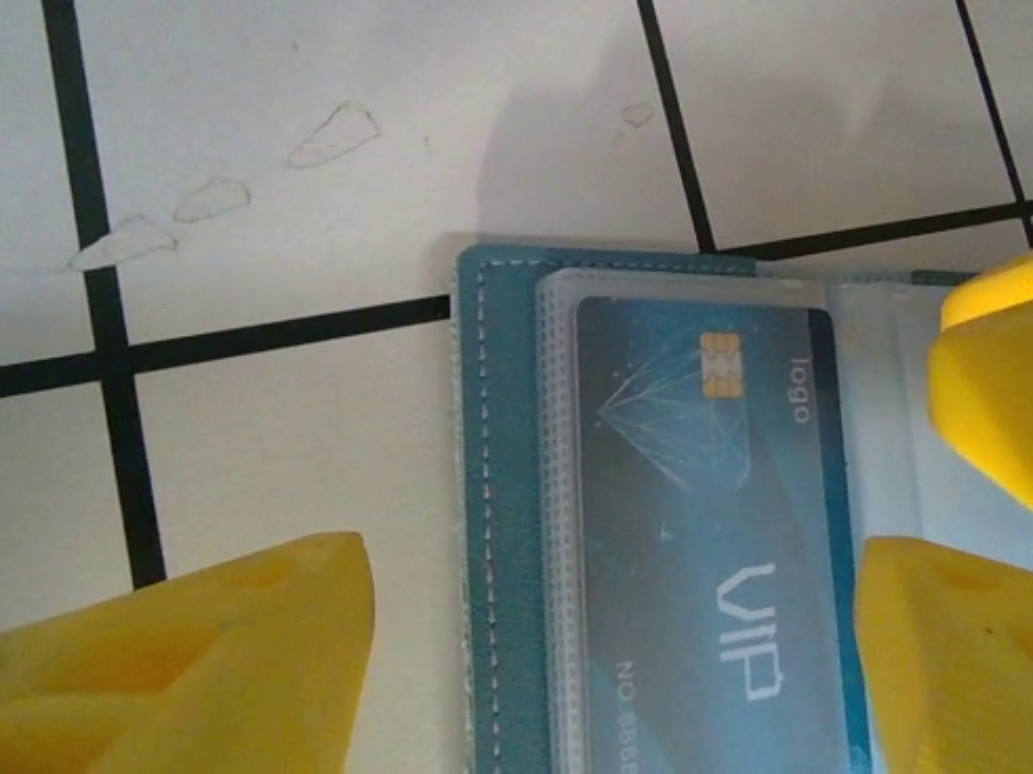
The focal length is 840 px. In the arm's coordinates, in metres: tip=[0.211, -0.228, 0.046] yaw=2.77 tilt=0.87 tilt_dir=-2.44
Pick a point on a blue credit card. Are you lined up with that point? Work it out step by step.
Blue credit card: pixel (714, 478)
Going straight down, the gripper lands at: (501, 561)
Gap right in the picture ≈ 0.035 m
Gap up in the picture ≈ 0.012 m
Picture right, in the arm's axes = (cos(yaw), sin(yaw)) = (cos(2.77), sin(2.77)) = (-0.932, 0.363)
Picture up, in the arm's axes = (-sin(yaw), cos(yaw)) = (-0.363, -0.932)
Move = gap right × picture right + gap up × picture up = 0.035 × (-0.932, 0.363) + 0.012 × (-0.363, -0.932) = (-0.037, 0.002) m
New position = tip + move = (0.211, -0.228) + (-0.037, 0.002) = (0.174, -0.226) m
Distance to move = √((-0.037)² + 0.002²) = 0.037 m
Lined up (within 0.02 m)? 0.037 ≥ 0.02, so no
